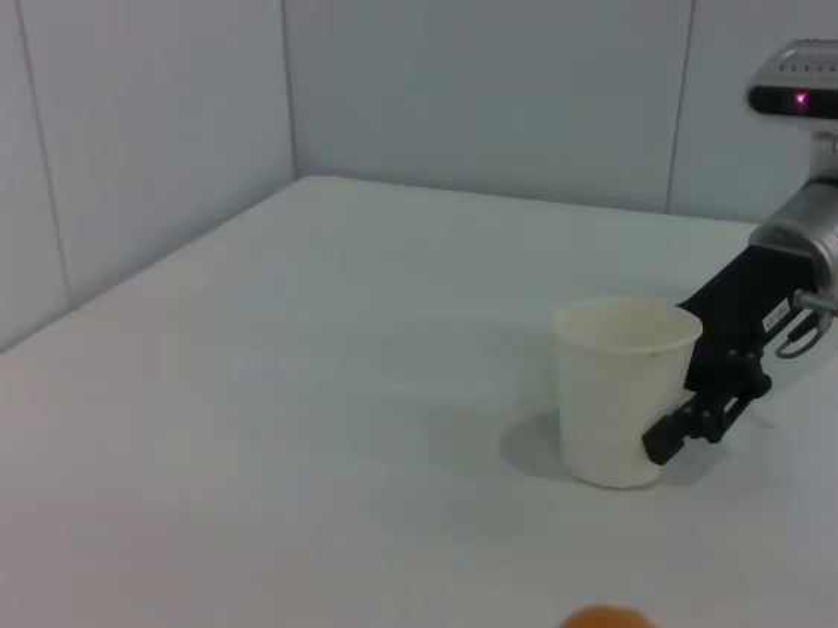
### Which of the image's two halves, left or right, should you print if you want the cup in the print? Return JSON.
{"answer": "right"}

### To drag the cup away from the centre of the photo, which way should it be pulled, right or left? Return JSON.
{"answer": "right"}

